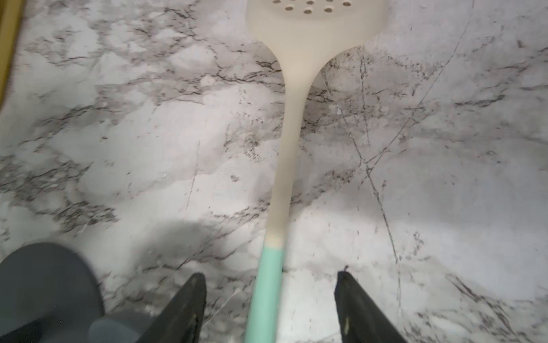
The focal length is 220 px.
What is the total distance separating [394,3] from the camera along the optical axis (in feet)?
0.559

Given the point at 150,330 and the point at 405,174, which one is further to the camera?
the point at 405,174

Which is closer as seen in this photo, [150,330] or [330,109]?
[150,330]

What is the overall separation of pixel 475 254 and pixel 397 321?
65 mm

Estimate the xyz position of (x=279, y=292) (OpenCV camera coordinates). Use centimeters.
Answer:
(0.4, 7.7, 15.8)

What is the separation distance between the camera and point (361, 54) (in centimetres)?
17.1

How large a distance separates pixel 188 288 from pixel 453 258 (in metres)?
0.164

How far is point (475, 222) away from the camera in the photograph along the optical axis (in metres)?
0.151

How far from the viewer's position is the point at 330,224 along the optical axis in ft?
0.543

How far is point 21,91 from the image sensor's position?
0.227m

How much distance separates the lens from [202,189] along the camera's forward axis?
184mm

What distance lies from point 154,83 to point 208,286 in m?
0.169

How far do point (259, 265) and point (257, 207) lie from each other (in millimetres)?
39

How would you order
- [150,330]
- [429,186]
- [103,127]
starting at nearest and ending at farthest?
1. [150,330]
2. [429,186]
3. [103,127]

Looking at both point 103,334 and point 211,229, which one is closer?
point 103,334

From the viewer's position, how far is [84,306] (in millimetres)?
188

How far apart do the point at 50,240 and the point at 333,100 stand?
0.274m

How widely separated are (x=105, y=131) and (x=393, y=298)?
268 millimetres

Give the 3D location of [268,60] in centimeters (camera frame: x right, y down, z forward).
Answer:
(-0.5, -8.7, 18.4)

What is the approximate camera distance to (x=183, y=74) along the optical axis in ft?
0.643

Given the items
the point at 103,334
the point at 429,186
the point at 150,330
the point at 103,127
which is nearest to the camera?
the point at 150,330

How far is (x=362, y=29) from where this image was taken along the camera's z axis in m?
0.150

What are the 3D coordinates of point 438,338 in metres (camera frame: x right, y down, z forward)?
(0.105, 0.099, 0.149)
